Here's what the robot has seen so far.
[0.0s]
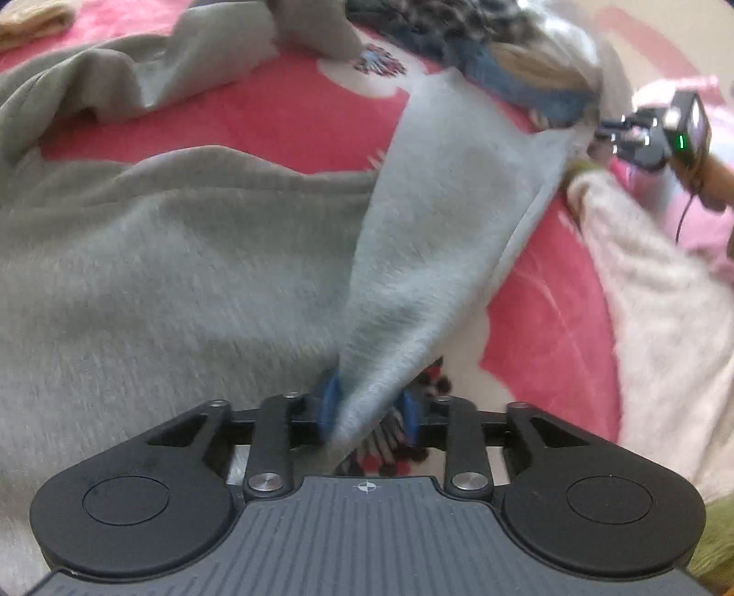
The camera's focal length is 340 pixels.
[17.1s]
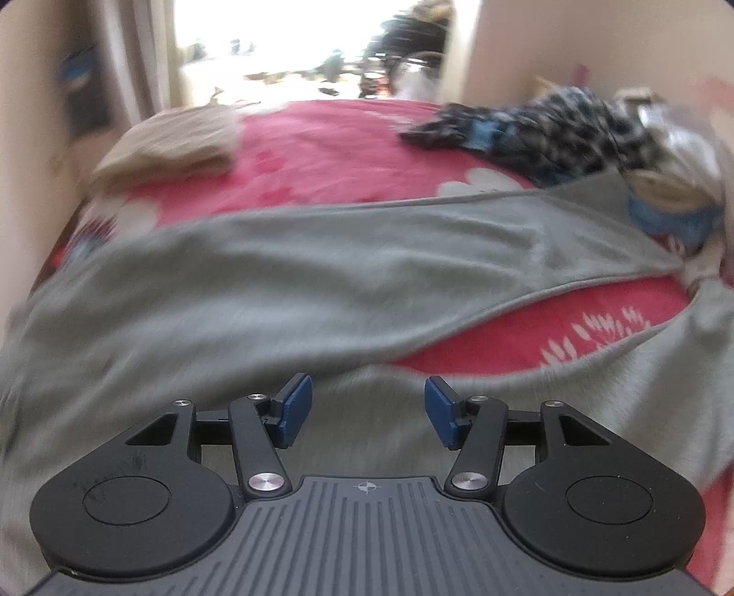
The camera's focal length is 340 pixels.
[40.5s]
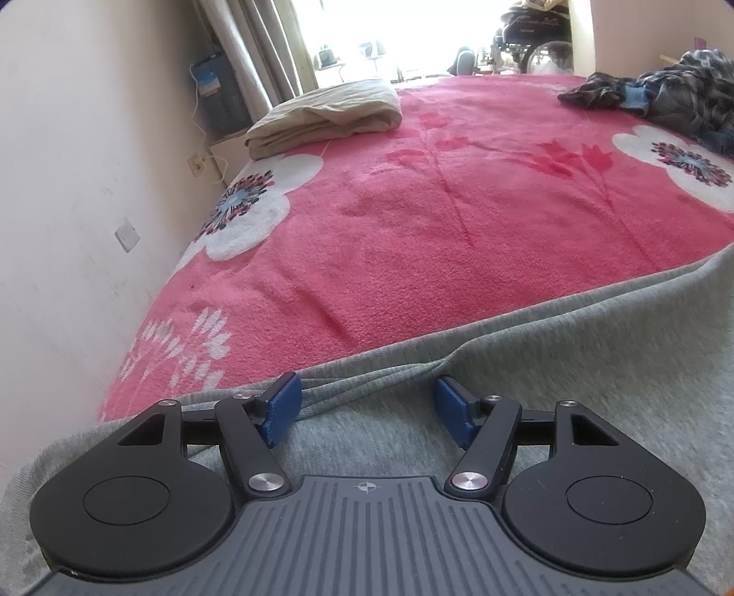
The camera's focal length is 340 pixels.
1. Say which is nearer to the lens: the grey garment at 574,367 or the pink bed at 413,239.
The grey garment is closer.
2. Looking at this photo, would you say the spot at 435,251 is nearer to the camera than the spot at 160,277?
Yes
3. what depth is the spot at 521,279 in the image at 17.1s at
It's about 12.8 inches away.
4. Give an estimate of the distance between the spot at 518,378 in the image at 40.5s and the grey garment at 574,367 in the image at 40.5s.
That's roughly 1.1 inches.
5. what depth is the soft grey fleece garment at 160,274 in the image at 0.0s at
It's roughly 5.9 inches from the lens.
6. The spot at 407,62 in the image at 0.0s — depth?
16.5 inches, roughly.
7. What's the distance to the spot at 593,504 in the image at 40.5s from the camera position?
About 1.8 inches.
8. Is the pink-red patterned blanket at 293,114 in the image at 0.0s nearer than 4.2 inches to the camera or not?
No
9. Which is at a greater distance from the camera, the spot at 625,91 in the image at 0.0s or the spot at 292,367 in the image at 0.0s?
The spot at 625,91 in the image at 0.0s is the farther one.
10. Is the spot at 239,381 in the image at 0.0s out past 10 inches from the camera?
No
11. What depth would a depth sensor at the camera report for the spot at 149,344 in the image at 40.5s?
It's roughly 9.5 inches from the lens.
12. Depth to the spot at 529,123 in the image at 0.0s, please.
I'd estimate 20.8 inches.
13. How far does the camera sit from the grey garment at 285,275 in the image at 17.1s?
Its depth is about 11.4 inches.
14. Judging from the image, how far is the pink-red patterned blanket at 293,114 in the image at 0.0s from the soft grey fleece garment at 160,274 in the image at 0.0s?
It's about 7.0 inches.
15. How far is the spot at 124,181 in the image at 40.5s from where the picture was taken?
Depth: 34.3 inches.
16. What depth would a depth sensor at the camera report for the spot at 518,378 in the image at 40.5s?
About 5.3 inches from the camera.
